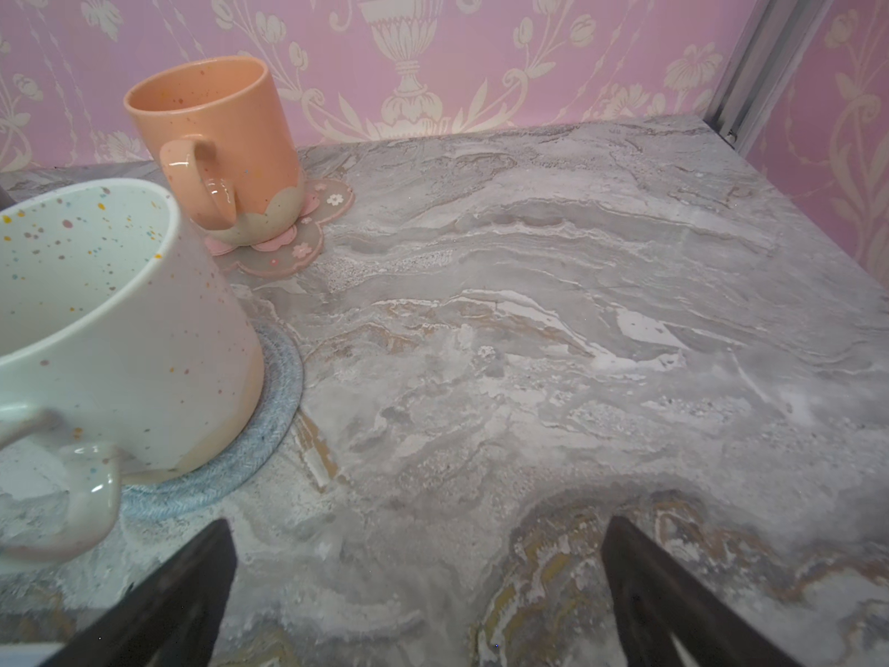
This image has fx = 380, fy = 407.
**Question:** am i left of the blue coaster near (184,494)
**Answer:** No.

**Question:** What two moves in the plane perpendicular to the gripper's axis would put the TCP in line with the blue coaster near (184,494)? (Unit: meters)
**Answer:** Move the gripper 0.10 meters left and 0.05 meters down.

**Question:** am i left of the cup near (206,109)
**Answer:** No.

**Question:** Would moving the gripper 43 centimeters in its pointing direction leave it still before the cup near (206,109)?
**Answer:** No.

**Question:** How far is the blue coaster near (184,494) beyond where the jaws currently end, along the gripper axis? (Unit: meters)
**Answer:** 0.06 meters in the pointing direction.

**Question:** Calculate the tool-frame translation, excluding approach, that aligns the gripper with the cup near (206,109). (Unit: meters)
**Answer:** The alignment correction needed for the cup near (206,109) in the tool frame is 0.12 meters left and 0.10 meters up.

